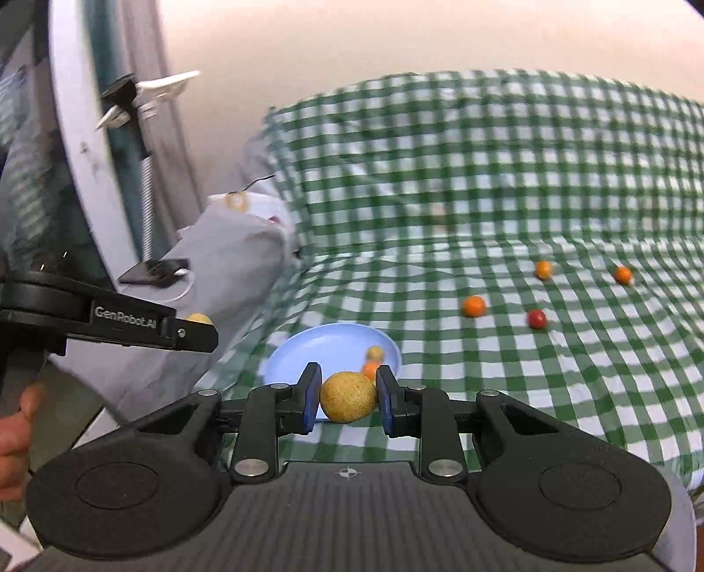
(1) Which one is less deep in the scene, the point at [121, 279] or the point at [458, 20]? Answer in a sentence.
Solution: In the depth comparison of the point at [121, 279] and the point at [458, 20], the closer one is the point at [121, 279].
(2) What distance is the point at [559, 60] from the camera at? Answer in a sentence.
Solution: Seen from the camera, the point at [559, 60] lies at a depth of 23.5 inches.
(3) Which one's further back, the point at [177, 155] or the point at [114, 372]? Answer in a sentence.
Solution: Comparing the point at [114, 372] and the point at [177, 155], the more distant object is the point at [177, 155].
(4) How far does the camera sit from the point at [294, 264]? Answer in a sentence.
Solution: The z-distance from the camera to the point at [294, 264] is 31.3 inches.
